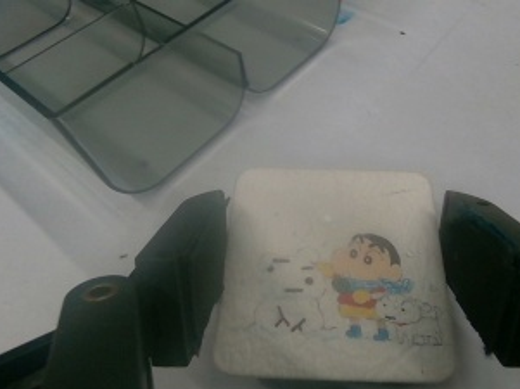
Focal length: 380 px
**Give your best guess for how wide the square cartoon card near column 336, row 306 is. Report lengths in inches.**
2.0 inches or so.

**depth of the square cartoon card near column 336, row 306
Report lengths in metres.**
About 0.083 metres.

